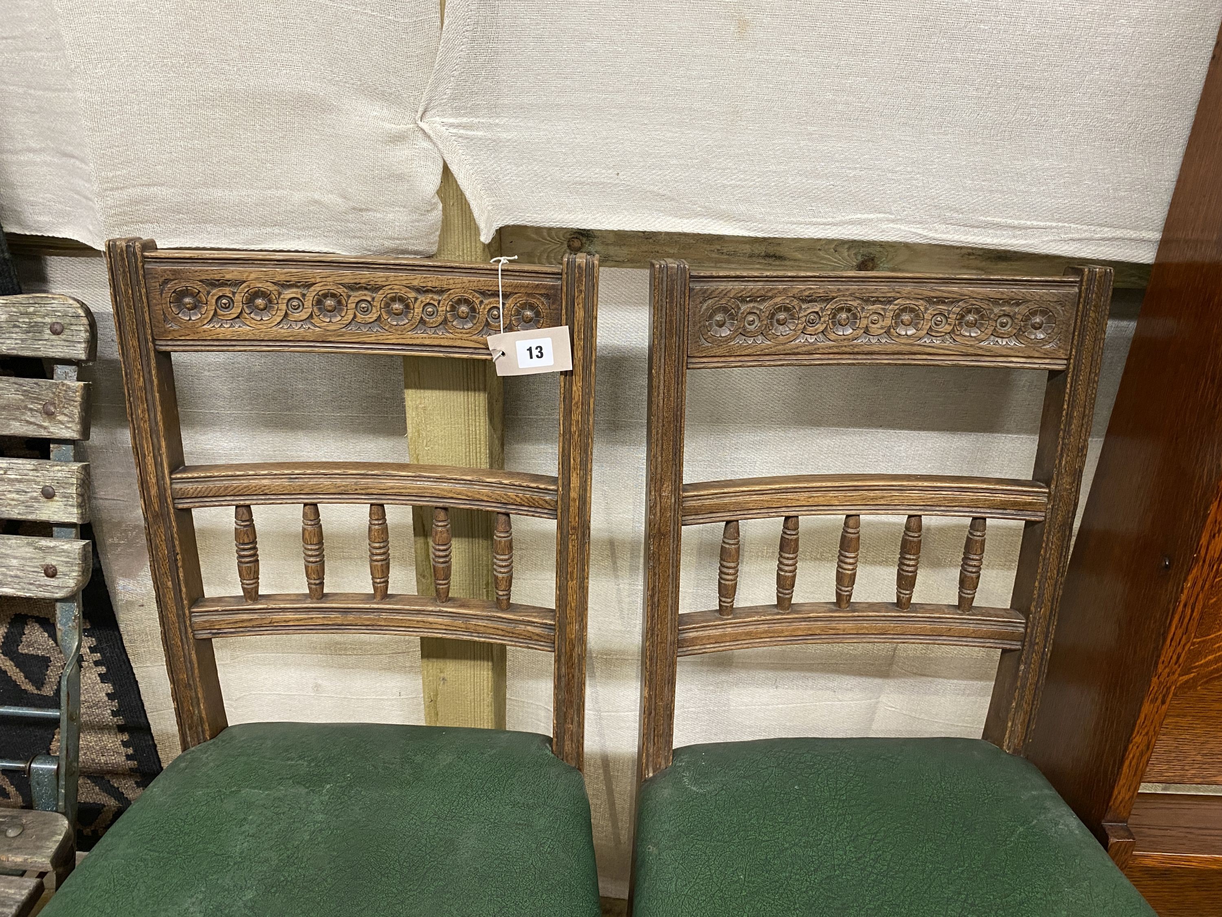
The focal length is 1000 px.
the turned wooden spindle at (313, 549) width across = 0.018 m
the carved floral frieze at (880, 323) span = 0.335 m
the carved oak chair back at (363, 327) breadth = 0.484 m
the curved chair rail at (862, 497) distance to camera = 0.915 m
